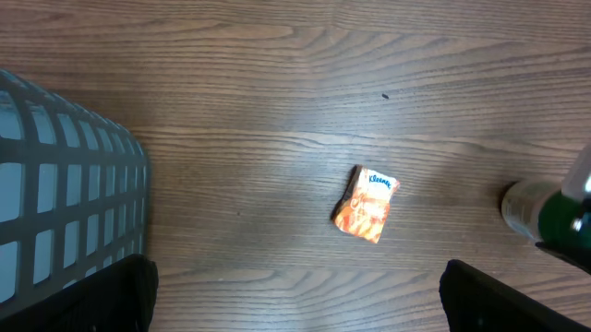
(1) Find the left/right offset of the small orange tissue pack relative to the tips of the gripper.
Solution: It comes to 2.9 inches right.
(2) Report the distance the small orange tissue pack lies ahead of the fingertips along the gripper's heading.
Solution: 7.9 inches along the approach axis.
